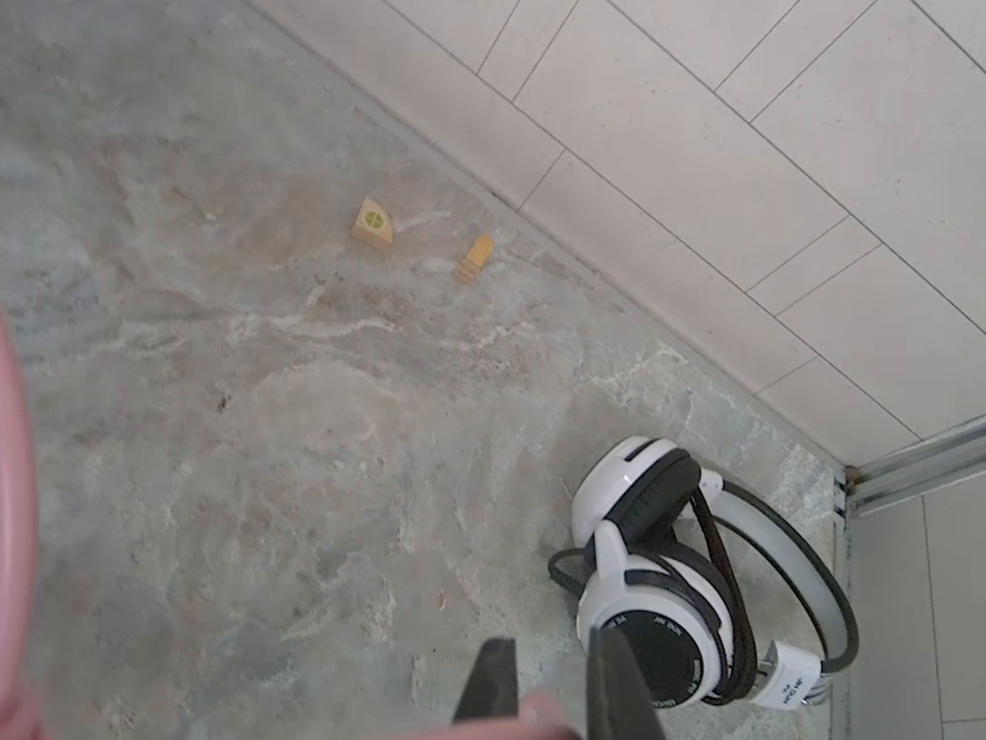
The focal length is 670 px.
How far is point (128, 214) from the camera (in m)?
0.438
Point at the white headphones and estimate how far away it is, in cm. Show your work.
Pixel: (661, 595)
Edge pixels: (577, 491), (821, 697)
Size in the image = √((821 − 577)² + (697 − 491)²) = 319 px
True size ≈ 19.8 cm
Distance from the camera = focal length × true size ÷ size in the image = 670 × 19.8 ÷ 319 = 41.6 cm
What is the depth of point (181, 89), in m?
0.502
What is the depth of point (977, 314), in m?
0.575
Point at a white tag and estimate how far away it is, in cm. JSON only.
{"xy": [795, 665], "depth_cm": 42.9}
